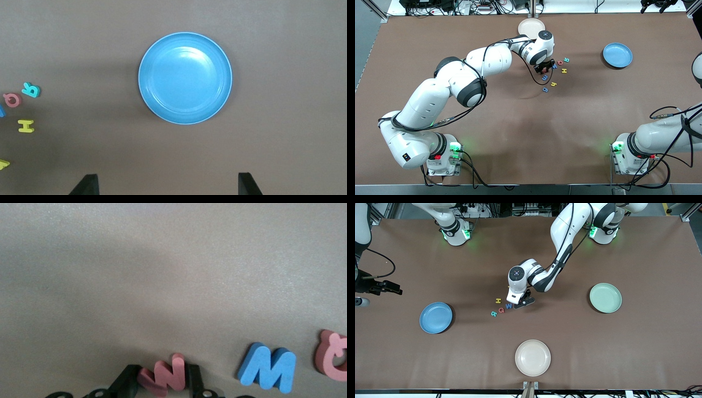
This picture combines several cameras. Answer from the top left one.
the blue plate at pixel column 185, row 79 offset from fingertips ... 16 mm right, 42 mm up, 361 mm forward
